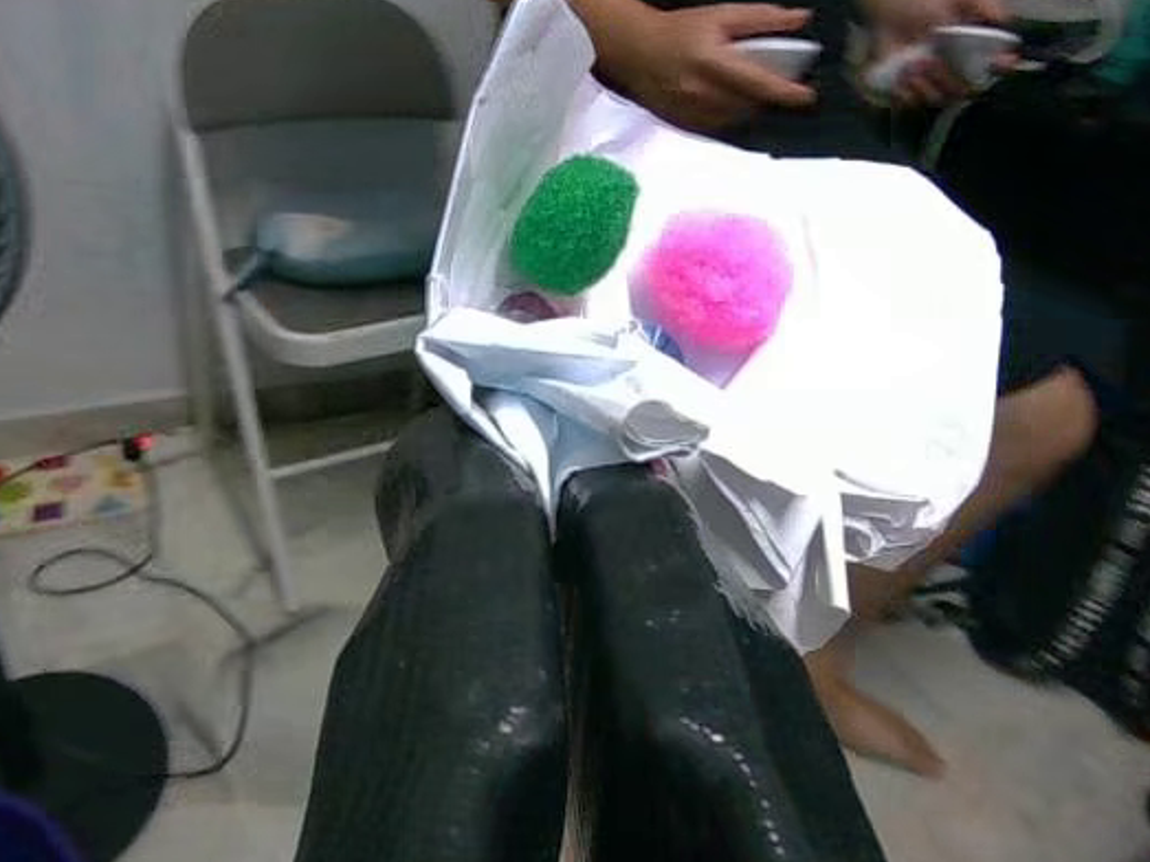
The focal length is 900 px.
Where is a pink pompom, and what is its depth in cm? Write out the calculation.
Pixel: (715, 280)
Edge pixels: (660, 233), (771, 334)
Apparent span = sqrt((771 - 660)**2 + (334 - 233)**2) = 150 px
True span ~ 1.9 cm
Depth = focal length * true span / apparent span = 900 * 1.9 / 150 = 11.4 cm
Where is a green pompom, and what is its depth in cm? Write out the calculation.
Pixel: (572, 225)
Edge pixels: (541, 290), (606, 160)
Apparent span = sqrt((606 - 541)**2 + (290 - 160)**2) = 145 px
True span ~ 1.8 cm
Depth = focal length * true span / apparent span = 900 * 1.8 / 145 = 11.2 cm
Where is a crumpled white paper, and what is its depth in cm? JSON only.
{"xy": [799, 339], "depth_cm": 11.6}
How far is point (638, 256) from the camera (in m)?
0.114
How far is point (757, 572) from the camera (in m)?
0.099
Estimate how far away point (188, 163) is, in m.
1.139
